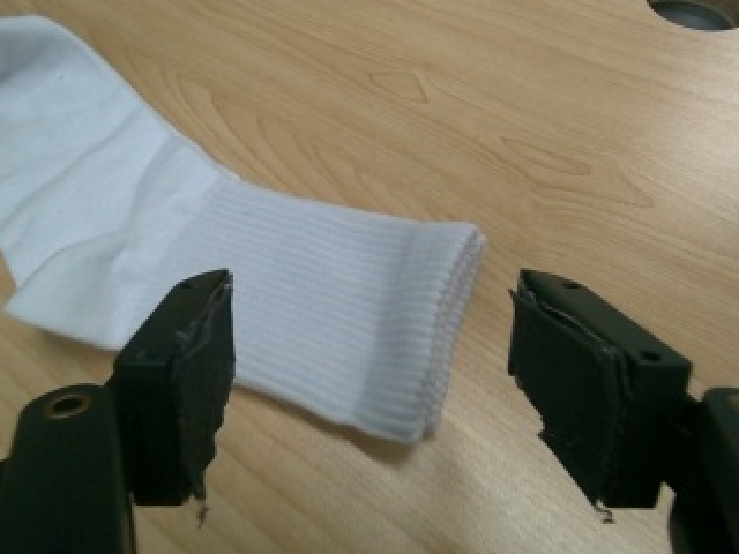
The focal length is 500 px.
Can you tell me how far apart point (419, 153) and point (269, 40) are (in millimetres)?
104

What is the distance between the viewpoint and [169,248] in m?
0.176

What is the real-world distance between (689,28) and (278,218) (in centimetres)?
21.2

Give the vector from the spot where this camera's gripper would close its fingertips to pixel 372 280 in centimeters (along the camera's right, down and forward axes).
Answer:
(0.1, -0.5, 5.8)

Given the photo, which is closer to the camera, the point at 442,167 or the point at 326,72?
the point at 442,167

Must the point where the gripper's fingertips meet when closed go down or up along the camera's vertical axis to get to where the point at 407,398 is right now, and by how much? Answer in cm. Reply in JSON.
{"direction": "down", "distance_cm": 2.8}

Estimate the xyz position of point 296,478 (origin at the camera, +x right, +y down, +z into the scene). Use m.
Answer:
(-0.022, 0.061, 0.149)

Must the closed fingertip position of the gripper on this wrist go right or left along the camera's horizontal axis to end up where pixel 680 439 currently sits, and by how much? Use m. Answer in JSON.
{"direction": "right", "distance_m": 0.043}

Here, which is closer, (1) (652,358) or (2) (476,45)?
(1) (652,358)

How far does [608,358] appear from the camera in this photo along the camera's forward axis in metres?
0.075

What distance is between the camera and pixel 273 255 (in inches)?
6.91

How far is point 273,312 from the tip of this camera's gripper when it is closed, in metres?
0.062

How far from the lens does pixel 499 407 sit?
15.9 centimetres

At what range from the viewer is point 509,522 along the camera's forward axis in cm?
14.4

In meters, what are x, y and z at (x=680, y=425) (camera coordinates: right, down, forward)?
(0.043, 0.021, 0.073)

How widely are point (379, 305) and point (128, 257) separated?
90mm

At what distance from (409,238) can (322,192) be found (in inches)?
1.81

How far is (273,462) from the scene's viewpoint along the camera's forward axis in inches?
5.95

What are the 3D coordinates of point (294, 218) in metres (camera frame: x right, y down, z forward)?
(-0.028, -0.022, 0.183)

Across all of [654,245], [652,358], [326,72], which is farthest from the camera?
[326,72]

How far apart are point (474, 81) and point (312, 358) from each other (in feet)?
0.488

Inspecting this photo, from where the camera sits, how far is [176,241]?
178 millimetres

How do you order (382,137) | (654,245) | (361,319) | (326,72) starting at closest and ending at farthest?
(361,319) → (654,245) → (382,137) → (326,72)

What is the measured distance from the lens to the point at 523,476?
0.150m

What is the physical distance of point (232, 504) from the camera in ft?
0.477

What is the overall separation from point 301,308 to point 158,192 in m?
0.076
